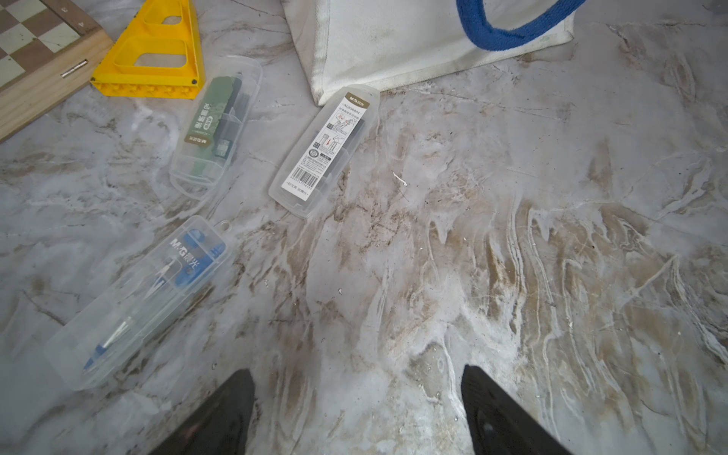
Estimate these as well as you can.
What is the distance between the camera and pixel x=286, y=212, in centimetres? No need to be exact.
About 22 cm
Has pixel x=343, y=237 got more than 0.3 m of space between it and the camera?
Nope
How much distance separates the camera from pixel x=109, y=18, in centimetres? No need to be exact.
About 27 cm
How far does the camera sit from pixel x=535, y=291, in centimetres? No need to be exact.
About 21 cm
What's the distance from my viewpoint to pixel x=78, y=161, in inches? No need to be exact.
About 9 in
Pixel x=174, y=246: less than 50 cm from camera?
Yep
